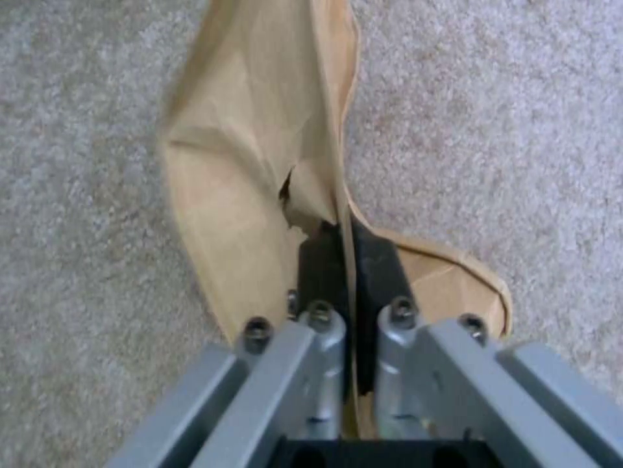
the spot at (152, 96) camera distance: 15.6 centimeters
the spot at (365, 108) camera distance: 17.5 centimeters
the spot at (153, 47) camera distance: 16.2 centimeters
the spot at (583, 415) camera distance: 6.0 centimeters
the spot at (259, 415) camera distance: 6.0 centimeters
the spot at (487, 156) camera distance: 17.7 centimeters
